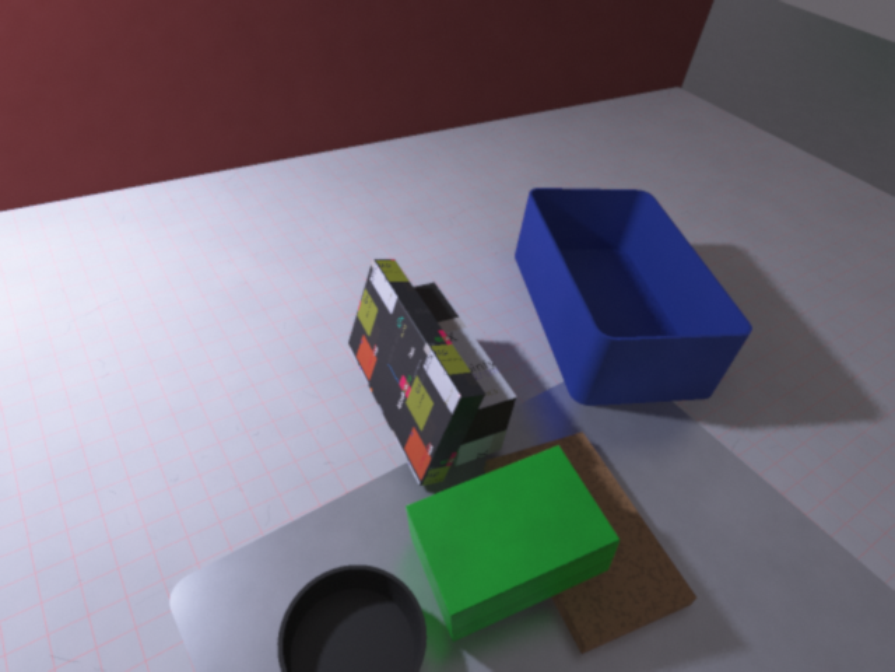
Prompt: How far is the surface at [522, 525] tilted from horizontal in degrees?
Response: 9

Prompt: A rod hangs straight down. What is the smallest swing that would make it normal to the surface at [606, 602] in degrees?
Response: 0

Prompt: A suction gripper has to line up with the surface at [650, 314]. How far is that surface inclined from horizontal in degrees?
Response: 0

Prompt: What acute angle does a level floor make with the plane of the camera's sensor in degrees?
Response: 47

